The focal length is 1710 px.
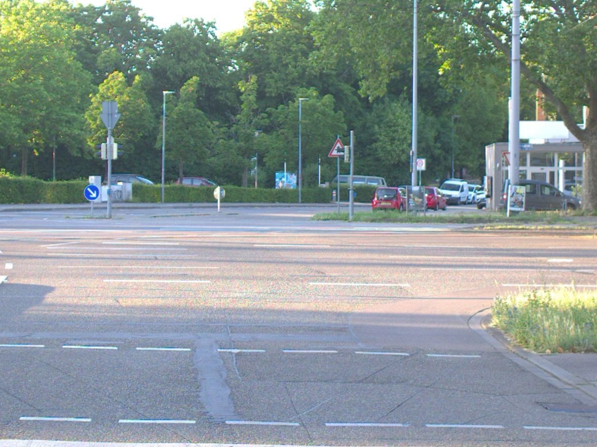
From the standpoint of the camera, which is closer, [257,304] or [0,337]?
[0,337]

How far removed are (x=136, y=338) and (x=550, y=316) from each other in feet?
16.3

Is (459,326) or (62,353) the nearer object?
(62,353)

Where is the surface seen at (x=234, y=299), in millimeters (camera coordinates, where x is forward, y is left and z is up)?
(22231, 829, -986)

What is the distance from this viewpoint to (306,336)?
17.6 metres

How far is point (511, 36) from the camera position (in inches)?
2777

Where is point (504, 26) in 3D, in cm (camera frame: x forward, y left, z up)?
(7624, -914, 870)

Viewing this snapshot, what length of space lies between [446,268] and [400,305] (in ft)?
22.3

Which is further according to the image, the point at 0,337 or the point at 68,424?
the point at 0,337

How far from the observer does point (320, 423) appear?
1165 centimetres

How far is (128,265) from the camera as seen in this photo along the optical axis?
92.5 ft

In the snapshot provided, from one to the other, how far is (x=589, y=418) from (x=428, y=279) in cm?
1422

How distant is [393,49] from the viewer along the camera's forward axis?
232 feet

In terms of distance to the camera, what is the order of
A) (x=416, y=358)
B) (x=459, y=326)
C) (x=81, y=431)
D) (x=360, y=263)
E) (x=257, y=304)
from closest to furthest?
1. (x=81, y=431)
2. (x=416, y=358)
3. (x=459, y=326)
4. (x=257, y=304)
5. (x=360, y=263)

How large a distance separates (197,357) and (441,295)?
365 inches

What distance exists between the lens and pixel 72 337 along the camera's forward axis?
1667cm

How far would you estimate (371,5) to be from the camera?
218 feet

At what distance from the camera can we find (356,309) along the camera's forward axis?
21.1m

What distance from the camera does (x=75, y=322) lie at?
725 inches

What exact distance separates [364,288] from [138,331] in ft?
25.7

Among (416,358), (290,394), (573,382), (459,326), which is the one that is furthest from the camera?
(459,326)

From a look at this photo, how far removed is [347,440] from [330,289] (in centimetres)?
1362

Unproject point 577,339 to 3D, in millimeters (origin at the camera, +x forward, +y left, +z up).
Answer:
(16953, -2746, -1130)
